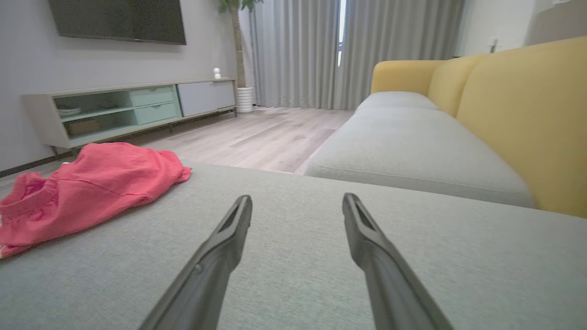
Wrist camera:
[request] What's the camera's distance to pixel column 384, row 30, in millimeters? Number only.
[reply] 2998
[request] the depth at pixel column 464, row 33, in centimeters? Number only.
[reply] 249.1
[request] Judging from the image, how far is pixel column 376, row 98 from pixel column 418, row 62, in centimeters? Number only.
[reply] 93.6
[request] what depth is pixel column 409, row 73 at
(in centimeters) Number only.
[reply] 236.3
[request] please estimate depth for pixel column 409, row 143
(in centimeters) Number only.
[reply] 68.4
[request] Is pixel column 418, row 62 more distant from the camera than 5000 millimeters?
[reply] No.
